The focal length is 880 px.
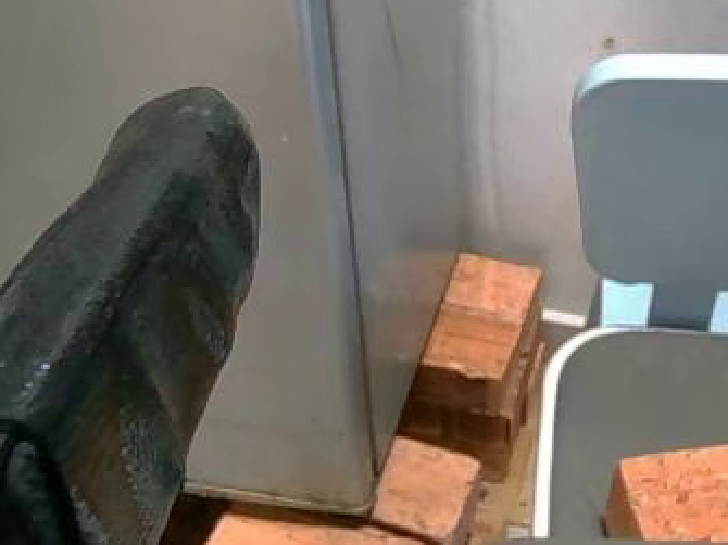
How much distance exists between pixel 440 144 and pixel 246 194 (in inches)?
32.42

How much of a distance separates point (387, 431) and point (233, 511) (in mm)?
153

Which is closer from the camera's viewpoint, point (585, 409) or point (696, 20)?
point (585, 409)

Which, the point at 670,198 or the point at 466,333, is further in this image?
the point at 466,333

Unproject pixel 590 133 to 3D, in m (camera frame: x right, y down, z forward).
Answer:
(0.142, -0.087, 0.537)

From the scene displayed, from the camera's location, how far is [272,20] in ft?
1.64

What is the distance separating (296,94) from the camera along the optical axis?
1.727ft

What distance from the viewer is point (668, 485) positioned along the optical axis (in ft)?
1.57

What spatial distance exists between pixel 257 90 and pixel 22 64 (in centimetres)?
16.1

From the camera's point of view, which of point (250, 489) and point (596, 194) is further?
point (250, 489)

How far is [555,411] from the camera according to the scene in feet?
1.95

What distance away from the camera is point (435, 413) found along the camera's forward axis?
0.99 meters

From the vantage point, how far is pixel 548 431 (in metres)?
0.58

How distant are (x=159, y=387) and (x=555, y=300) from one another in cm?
111.3

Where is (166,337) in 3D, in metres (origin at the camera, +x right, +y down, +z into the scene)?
(-0.016, 0.005, 0.075)

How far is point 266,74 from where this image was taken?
0.52 metres

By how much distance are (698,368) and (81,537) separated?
1.952 feet

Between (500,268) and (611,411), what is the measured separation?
475mm

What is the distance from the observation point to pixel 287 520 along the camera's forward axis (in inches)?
32.03

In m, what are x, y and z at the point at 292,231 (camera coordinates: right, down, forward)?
(-0.047, -0.028, 0.593)

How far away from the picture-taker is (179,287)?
7.7cm
